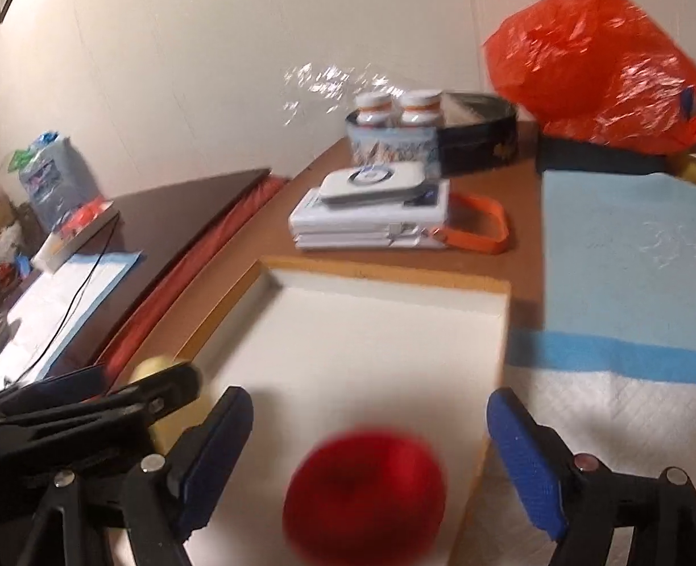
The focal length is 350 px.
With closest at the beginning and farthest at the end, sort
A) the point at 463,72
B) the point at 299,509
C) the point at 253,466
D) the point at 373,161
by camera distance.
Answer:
the point at 299,509
the point at 253,466
the point at 373,161
the point at 463,72

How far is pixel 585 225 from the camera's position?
292 millimetres

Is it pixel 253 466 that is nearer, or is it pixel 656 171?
pixel 253 466

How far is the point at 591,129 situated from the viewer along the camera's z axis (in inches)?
12.79

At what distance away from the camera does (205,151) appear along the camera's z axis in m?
0.885

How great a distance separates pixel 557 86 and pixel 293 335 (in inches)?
15.72

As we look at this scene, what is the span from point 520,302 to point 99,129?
142.2 cm

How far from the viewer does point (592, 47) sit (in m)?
0.259

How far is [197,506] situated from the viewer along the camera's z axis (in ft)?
0.216

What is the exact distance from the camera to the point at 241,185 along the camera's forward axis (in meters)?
0.762

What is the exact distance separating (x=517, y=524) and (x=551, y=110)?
17.40 inches

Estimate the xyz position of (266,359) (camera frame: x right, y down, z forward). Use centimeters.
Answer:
(-6.1, 5.6, 25.3)

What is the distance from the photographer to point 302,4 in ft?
1.777

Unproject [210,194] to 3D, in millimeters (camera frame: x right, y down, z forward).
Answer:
(-330, -210, 774)

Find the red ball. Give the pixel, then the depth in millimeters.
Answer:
(365, 498), 123 millimeters

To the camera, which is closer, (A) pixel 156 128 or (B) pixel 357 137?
(B) pixel 357 137

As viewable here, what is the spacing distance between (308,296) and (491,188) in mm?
248

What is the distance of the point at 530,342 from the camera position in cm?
21.2
